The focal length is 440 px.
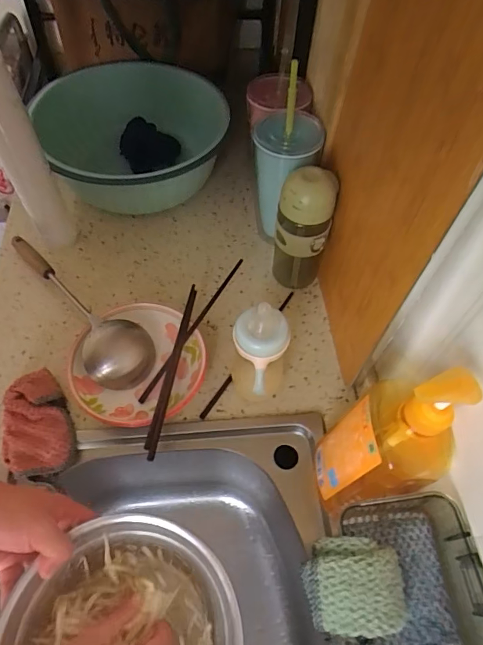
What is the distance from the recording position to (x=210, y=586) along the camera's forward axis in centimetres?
41.8

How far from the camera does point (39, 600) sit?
0.42m

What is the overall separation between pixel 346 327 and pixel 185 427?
253 mm

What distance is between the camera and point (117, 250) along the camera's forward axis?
72.9cm

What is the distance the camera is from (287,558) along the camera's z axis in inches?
25.34

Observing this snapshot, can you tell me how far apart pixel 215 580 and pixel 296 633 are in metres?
0.29

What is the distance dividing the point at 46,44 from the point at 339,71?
63.5 centimetres

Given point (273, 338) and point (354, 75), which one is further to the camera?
point (354, 75)

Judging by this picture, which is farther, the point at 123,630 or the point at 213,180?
the point at 213,180

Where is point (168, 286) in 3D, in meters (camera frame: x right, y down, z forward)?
(-0.117, -0.057, 0.697)

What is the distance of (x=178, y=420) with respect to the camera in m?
0.57

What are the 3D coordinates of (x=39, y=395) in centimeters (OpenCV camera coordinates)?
(-25.7, 9.3, 55.5)

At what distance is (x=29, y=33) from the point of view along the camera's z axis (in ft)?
2.82

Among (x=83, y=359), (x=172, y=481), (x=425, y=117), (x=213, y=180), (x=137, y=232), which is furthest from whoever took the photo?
(x=213, y=180)

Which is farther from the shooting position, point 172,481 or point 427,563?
point 172,481

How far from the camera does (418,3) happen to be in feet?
1.27

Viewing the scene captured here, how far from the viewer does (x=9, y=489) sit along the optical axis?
399 millimetres

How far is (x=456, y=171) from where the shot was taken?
0.33 meters

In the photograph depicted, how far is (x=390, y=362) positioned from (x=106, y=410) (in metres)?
0.35

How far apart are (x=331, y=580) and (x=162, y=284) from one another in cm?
46.9

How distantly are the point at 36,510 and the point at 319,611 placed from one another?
26.4 centimetres

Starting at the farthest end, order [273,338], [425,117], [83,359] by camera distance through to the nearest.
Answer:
[83,359]
[273,338]
[425,117]

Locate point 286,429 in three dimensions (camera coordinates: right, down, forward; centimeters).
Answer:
(5.9, 13.9, 57.1)
